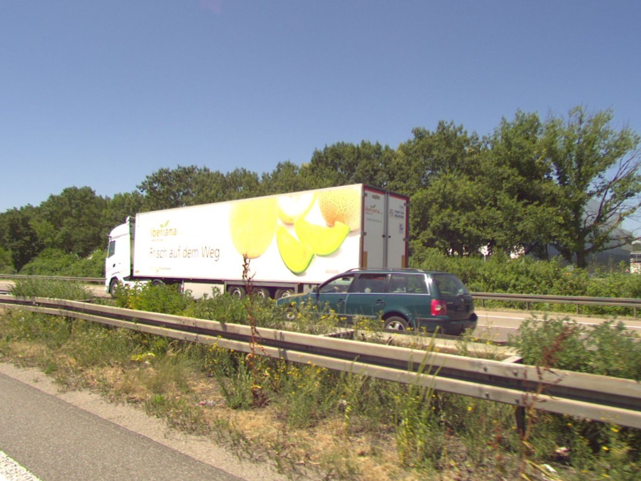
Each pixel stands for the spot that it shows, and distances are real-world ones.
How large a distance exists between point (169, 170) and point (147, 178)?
10.7 ft

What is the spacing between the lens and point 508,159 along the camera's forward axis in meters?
37.6

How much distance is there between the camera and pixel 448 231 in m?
14.4

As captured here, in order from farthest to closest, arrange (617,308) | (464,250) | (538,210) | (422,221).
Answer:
(538,210)
(464,250)
(422,221)
(617,308)

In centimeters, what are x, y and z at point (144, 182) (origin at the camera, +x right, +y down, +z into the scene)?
(-2445, -777, 6815)

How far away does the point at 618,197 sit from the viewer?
3407cm

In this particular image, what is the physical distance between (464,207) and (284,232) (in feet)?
19.1

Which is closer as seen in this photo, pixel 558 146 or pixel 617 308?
pixel 617 308

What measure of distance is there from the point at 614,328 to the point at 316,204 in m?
12.7

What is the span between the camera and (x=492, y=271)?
8.23 m

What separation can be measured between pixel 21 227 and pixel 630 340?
265 feet

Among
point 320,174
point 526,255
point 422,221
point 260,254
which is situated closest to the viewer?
point 422,221

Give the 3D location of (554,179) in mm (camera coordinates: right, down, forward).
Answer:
(18535, -4687, 39447)

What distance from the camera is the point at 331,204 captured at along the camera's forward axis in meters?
15.3

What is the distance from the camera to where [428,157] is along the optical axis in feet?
140

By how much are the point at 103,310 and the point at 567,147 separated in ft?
113

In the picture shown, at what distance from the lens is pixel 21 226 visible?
230 feet

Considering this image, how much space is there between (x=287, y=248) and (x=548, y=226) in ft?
81.3

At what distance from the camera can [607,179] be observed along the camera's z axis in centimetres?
3907

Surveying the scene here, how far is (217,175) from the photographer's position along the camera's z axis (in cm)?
6312

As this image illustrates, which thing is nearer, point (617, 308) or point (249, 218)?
point (617, 308)

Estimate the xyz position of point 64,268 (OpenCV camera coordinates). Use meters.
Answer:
(-31.79, 3.34, 60.60)

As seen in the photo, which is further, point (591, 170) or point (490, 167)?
point (490, 167)
